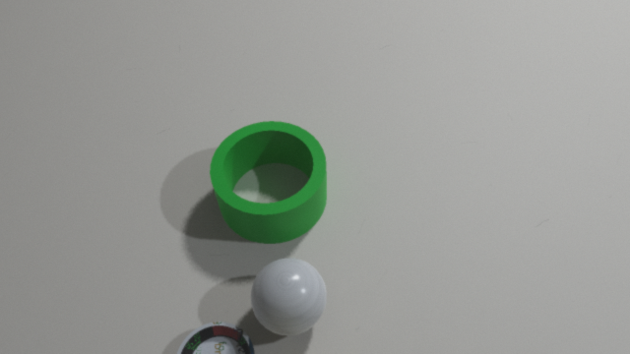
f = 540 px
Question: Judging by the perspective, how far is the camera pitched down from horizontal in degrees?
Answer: ~54°

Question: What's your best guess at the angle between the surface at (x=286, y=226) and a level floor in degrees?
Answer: ~90°

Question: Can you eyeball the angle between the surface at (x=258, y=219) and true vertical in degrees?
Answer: ~0°

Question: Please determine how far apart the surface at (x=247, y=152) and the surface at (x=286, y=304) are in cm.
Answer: ~16.3 cm

